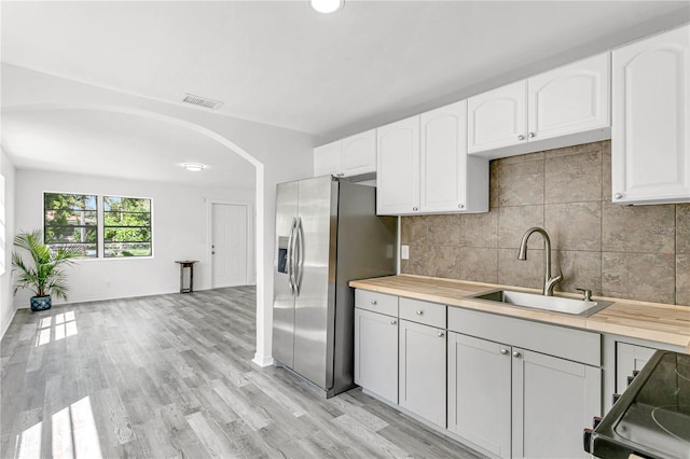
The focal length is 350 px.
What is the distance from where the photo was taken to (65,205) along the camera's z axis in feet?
21.3

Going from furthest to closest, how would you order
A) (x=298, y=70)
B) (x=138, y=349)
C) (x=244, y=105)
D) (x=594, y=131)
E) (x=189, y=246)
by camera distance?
1. (x=189, y=246)
2. (x=138, y=349)
3. (x=244, y=105)
4. (x=298, y=70)
5. (x=594, y=131)

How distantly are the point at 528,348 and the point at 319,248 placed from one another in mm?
1671

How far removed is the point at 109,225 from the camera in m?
6.97

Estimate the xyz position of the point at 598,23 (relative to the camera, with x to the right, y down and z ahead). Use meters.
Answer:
(1.35, -1.10, 1.84)

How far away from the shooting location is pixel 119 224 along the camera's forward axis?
7082 mm

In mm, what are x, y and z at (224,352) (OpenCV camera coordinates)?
(-1344, 1381, 3861)

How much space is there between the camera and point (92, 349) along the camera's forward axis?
3.97m

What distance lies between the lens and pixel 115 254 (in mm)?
7039

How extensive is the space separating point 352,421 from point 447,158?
200 centimetres

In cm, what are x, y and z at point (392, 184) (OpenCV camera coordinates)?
(40, -38, 291)

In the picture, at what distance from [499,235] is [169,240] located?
7.11 m

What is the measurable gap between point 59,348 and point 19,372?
747mm

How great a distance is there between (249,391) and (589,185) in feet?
9.66

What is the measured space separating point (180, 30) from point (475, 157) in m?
2.02

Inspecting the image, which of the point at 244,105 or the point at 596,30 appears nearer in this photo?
the point at 596,30

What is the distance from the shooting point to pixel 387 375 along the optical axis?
8.53ft

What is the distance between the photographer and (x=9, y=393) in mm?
2854

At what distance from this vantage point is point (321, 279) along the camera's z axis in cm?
287

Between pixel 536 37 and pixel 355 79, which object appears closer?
pixel 536 37

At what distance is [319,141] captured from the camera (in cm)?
392

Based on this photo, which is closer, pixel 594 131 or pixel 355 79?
pixel 594 131

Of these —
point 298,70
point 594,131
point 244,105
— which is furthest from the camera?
point 244,105
